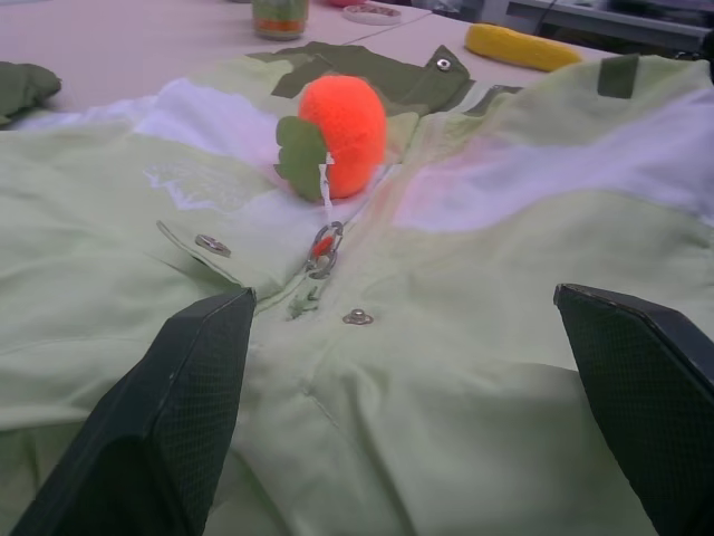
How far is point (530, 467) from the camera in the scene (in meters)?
0.09

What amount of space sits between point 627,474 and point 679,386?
2.0 cm

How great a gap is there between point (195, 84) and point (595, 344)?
0.30 metres

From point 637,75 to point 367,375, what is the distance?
220mm

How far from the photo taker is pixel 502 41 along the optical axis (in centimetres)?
53.6

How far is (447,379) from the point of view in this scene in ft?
0.32

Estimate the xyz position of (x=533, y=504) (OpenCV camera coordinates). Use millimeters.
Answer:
(33, 44, 81)

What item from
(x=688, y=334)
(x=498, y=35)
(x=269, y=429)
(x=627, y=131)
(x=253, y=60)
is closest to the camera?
(x=688, y=334)

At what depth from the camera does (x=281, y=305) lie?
145 mm

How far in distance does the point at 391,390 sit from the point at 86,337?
0.08m

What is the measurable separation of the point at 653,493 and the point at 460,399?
0.04m

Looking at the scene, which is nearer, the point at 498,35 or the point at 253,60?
the point at 253,60

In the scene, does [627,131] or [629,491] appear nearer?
[629,491]

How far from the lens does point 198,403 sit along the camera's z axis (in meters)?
0.07

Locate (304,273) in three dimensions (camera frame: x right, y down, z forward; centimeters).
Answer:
(-2.0, 0.1, 16.9)

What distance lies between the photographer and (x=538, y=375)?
91 mm

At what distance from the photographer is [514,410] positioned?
0.09 metres

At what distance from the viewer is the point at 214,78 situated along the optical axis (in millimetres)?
316

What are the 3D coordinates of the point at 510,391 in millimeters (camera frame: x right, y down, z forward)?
(32, 25, 91)

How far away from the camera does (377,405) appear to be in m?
0.09

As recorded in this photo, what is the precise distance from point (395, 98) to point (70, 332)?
31.0 cm

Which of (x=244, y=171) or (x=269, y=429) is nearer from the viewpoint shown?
(x=269, y=429)

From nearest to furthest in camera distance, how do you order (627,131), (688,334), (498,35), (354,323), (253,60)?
(688,334) → (354,323) → (627,131) → (253,60) → (498,35)
